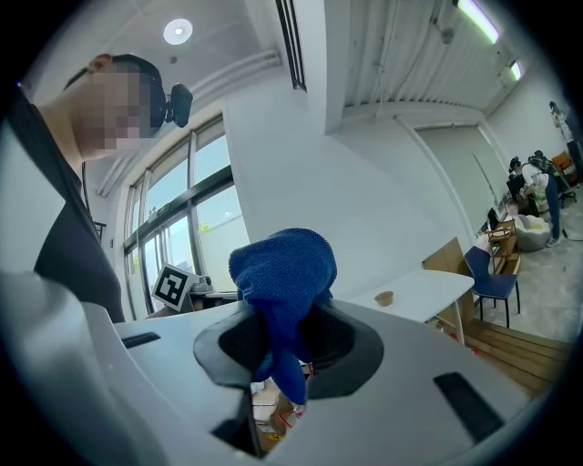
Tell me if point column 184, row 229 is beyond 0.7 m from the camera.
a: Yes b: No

a

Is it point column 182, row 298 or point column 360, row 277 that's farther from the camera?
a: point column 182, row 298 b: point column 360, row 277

b

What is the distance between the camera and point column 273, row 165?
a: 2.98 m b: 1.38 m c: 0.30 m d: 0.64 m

b

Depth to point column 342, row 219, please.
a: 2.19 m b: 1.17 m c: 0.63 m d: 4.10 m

b

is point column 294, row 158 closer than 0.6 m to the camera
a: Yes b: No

b

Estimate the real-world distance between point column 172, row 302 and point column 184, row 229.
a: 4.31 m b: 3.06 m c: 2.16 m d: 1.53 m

c

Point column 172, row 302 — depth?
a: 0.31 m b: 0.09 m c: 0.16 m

c

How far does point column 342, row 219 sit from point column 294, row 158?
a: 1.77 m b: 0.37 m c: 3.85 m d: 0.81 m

d

